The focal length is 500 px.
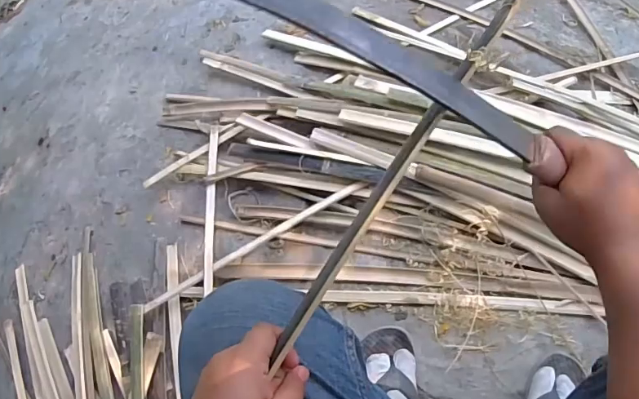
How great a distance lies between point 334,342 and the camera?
0.437 meters

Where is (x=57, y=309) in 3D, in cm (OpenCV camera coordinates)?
(-51.4, 18.3, 86.7)

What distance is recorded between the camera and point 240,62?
1.074 m

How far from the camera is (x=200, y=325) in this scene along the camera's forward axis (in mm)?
425

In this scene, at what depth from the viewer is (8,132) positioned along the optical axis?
3.727 feet

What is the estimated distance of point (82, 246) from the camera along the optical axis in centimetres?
91.1

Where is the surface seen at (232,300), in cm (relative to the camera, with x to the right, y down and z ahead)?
(-7.8, 8.7, 43.4)

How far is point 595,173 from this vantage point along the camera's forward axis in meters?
0.338

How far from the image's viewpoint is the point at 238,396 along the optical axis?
0.331m

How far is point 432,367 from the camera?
737 millimetres

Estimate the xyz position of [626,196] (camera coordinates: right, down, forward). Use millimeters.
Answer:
(226, -13, 326)

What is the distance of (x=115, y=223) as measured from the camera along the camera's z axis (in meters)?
0.937
